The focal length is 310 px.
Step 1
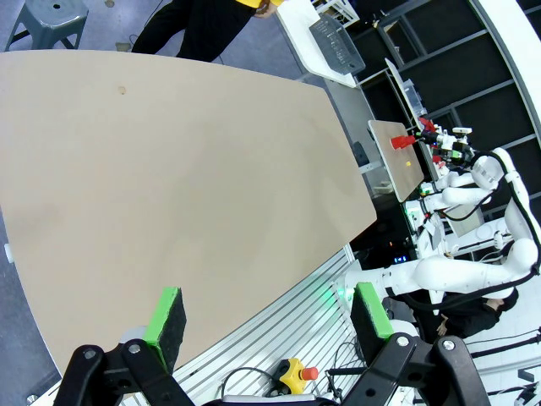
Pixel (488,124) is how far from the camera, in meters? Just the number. 3.12
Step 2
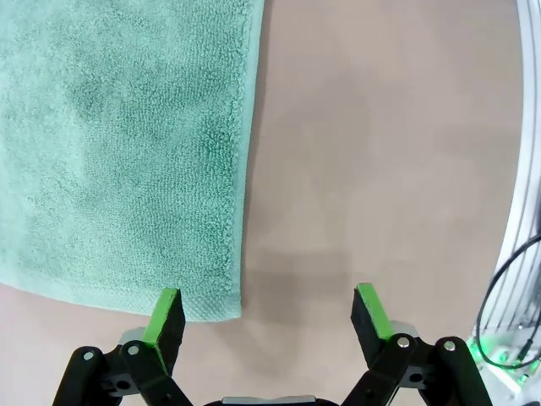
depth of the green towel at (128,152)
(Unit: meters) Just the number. 0.15
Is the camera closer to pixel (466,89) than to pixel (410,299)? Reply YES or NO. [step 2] YES
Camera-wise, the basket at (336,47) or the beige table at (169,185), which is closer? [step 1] beige table
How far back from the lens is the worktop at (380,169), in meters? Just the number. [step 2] 0.15
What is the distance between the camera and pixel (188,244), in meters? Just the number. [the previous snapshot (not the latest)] 0.53
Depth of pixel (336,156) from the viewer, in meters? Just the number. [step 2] 0.15
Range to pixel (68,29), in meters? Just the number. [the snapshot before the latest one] 0.91
